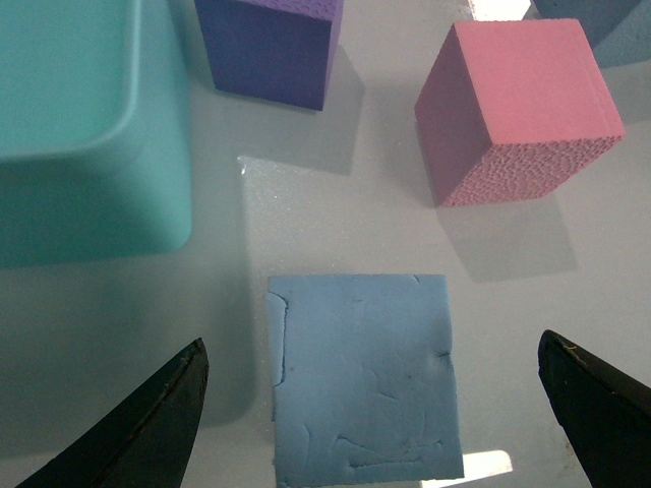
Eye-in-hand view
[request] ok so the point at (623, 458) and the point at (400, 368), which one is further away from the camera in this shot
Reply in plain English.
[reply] Between the point at (400, 368) and the point at (623, 458), the one that lies farther from the camera is the point at (400, 368).
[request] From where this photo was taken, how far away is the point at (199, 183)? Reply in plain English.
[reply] Relative to the camera, the point at (199, 183) sits at a depth of 21 centimeters.
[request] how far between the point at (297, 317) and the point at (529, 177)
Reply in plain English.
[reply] The point at (529, 177) lies at a distance from the point at (297, 317) of about 13 centimeters.
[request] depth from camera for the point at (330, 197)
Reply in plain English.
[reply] The point at (330, 197) has a depth from the camera of 21 centimeters.
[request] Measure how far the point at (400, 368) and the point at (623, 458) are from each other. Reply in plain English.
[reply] The point at (400, 368) and the point at (623, 458) sit about 6 centimeters from each other.
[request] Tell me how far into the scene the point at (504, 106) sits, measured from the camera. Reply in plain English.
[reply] The z-distance from the camera to the point at (504, 106) is 16 centimeters.
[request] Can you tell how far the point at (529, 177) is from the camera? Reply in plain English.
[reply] The range from the camera to the point at (529, 177) is 19 centimeters.
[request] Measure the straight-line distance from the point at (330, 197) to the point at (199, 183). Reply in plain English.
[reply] The Euclidean distance from the point at (330, 197) to the point at (199, 183) measures 7 centimeters.
